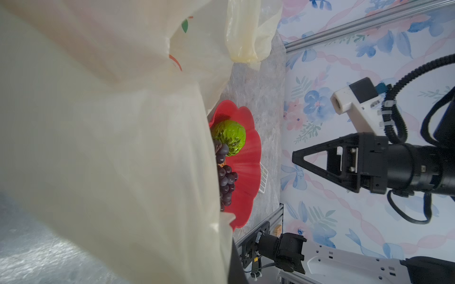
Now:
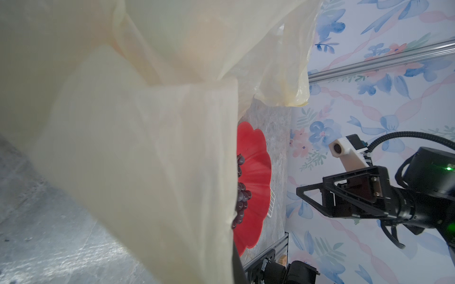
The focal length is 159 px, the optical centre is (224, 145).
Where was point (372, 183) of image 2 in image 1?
moved
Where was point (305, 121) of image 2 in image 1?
[300, 91]
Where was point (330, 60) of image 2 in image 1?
[327, 18]
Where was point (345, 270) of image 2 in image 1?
[336, 234]
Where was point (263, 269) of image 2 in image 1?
[257, 241]
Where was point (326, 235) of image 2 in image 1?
[319, 204]
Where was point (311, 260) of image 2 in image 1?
[305, 228]
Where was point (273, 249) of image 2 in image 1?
[267, 221]
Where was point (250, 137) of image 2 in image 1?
[235, 117]
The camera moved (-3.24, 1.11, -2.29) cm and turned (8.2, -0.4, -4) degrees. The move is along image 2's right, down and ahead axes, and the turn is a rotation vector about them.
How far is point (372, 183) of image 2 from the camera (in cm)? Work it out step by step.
Same point in image 1: it moved, so can't triangulate
Depth ~ 24.3 cm
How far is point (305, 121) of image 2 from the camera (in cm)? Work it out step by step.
Same point in image 1: (300, 91)
Lens distortion: small
Without the rotation = (300, 91) rotated by (-8.2, 0.4, 4) degrees = (301, 120)
Parallax in x = 301 - 305 = -4 px, too small to triangulate
Depth ~ 82.3 cm
